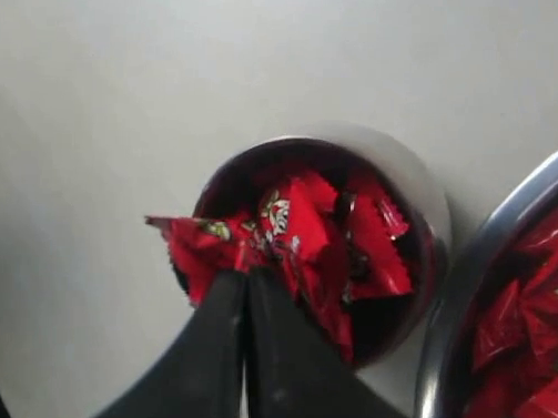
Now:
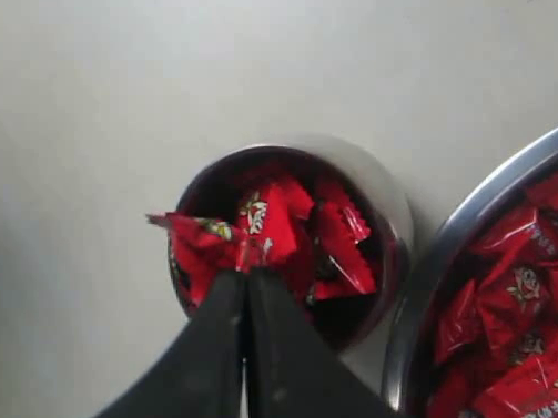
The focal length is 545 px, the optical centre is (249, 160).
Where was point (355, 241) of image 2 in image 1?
[391, 237]
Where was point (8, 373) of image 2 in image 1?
[31, 366]
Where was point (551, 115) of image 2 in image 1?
out of view
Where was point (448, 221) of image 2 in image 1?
[492, 216]
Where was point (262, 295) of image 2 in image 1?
on the gripper
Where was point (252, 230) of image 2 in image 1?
[276, 230]
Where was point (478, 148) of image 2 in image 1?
[522, 138]
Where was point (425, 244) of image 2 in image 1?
[464, 242]
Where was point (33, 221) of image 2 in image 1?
[55, 213]
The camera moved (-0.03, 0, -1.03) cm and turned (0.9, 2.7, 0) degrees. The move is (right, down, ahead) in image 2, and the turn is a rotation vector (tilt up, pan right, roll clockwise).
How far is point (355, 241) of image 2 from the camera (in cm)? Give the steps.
Same point in image 1: (391, 237)
Lens distortion: small
With the camera's turn undone = (391, 237) rotated by (-0.9, -2.7, 0) degrees = (364, 245)
Disparity in x = 364 - 355 = 9 px, too small to triangulate
Depth by eye: about 16.9 cm
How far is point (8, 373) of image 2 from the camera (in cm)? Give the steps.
Same point in image 1: (31, 366)
Lens distortion: small
With the camera's turn undone = (31, 366) rotated by (-0.9, -2.7, 0) degrees = (-1, 380)
Disparity in x = -1 - 8 = -9 px, too small to triangulate
Depth by eye: about 29.1 cm
